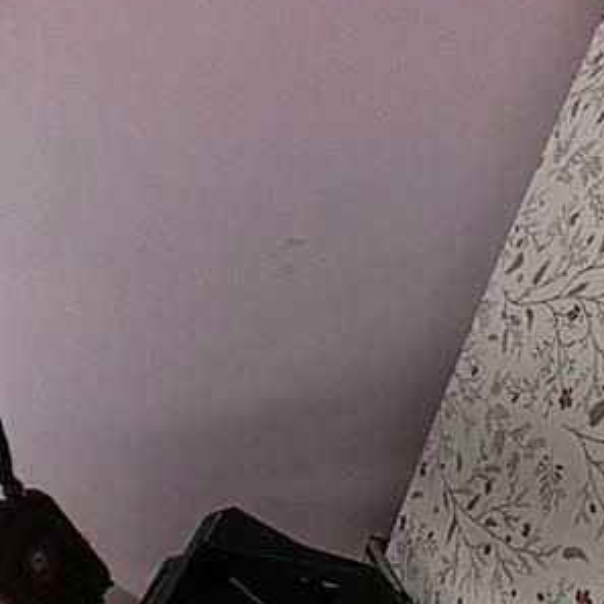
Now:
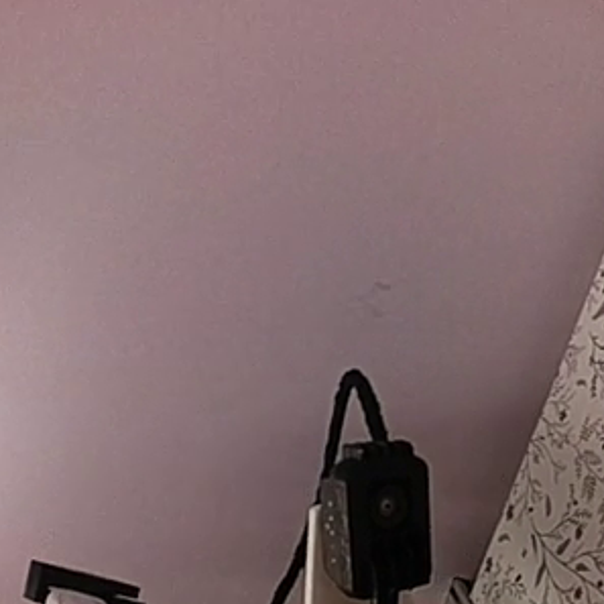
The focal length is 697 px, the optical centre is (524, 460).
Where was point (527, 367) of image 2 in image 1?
[441, 323]
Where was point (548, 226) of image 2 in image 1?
[463, 182]
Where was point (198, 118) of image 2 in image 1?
[113, 75]
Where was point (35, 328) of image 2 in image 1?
out of view
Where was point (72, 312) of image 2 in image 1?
out of view
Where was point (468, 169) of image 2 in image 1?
[384, 124]
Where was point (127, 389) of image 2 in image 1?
[40, 351]
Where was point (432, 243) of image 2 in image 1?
[345, 198]
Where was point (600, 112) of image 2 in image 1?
[520, 68]
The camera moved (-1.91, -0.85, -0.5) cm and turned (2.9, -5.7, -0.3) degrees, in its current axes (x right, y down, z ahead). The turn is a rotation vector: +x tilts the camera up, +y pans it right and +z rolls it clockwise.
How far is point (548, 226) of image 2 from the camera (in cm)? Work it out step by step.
In image 1: (463, 182)
Lens distortion: too large to triangulate
Estimated depth ≈ 75.0 cm
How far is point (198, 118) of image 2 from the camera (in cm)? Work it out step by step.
In image 1: (113, 75)
Lens distortion: too large to triangulate
Estimated depth ≈ 59.5 cm
